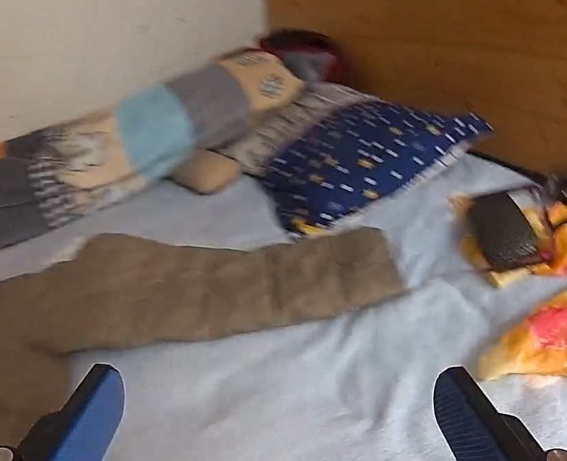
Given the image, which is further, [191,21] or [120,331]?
[191,21]

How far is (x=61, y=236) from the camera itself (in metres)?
0.726

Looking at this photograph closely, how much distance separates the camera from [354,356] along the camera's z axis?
0.389 meters

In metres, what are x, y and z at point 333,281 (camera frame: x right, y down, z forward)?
(0.055, 0.056, 0.472)

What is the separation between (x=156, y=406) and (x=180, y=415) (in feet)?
0.092

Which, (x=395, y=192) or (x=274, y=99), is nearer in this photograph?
(x=395, y=192)

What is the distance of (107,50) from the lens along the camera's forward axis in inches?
43.55

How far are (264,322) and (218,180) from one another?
16.61 inches

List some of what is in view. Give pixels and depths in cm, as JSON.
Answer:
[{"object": "headboard", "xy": [564, 51], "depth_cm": 52.6}]

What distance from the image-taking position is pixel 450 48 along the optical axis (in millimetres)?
726

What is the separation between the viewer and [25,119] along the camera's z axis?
1057 mm

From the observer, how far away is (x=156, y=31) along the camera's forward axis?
1157 mm

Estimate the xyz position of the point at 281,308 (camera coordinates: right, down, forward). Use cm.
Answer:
(-0.2, 8.2, 44.8)

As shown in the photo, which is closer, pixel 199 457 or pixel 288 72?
pixel 199 457

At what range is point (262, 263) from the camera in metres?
0.529

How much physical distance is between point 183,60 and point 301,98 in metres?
0.566

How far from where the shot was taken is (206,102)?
77.6cm

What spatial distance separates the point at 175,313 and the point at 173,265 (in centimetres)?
9.3
